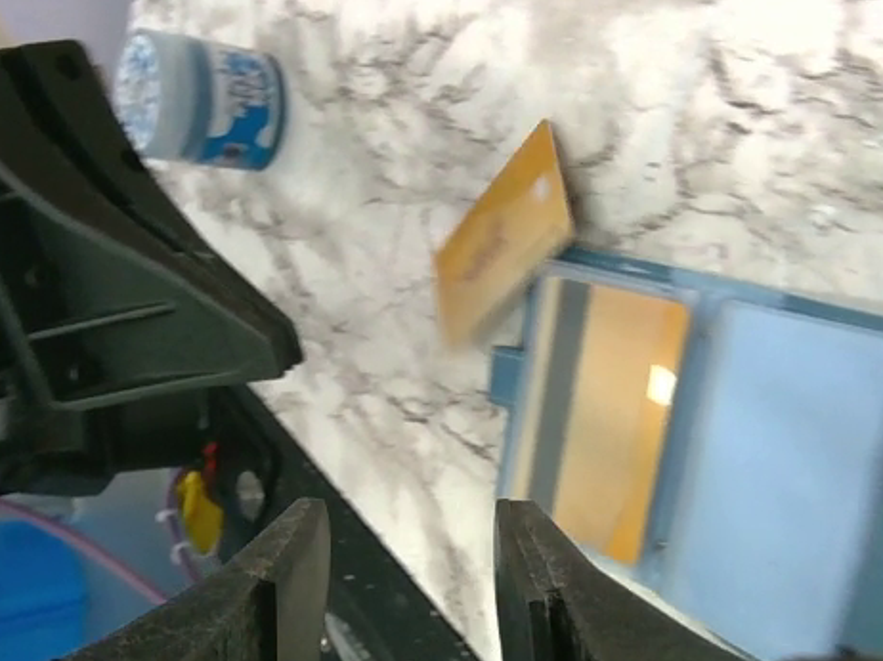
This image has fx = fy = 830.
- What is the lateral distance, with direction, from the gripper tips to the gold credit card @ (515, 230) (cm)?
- About 3.2 centimeters to the right, I think.
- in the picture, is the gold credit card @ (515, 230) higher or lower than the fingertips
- In the picture, the gold credit card @ (515, 230) appears higher than the fingertips.
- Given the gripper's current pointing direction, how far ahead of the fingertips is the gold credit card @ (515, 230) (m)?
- About 0.166 meters.
